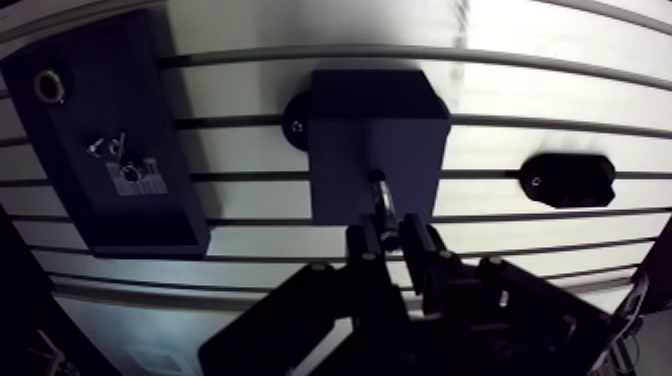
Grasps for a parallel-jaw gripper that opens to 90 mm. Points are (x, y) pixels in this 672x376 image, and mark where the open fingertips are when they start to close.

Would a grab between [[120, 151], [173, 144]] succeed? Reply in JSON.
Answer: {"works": false, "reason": "slips"}

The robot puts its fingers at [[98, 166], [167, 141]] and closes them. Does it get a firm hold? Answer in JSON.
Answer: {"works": false, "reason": "slips"}

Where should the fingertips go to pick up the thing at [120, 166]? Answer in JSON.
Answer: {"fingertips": [[100, 128], [162, 186]]}

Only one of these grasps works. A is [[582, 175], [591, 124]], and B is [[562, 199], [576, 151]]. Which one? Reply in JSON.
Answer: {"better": "B", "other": "finger_hits_object"}

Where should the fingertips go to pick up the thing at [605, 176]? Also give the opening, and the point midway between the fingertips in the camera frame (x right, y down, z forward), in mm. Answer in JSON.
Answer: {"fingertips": [[545, 209], [610, 139]], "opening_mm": 88, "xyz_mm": [224, -14, 280]}

